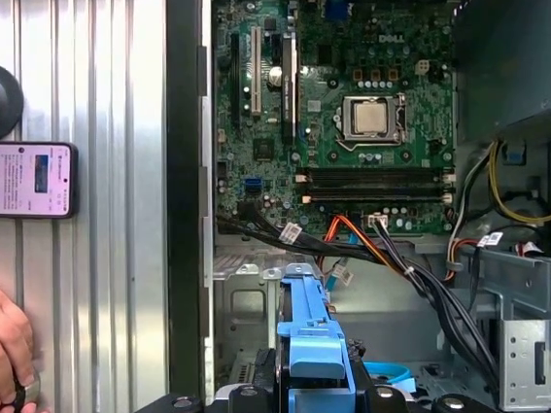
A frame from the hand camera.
More than 30 inches between the camera and point (103, 8)? (Y/N)
Answer: N
What is the distance between the camera and point (333, 391)? Tell me briefly.
Answer: Around 4.6 inches.
What is the true 3D distance from point (133, 35) to point (103, 8)? Tell me briefly.
Answer: 1.7 inches
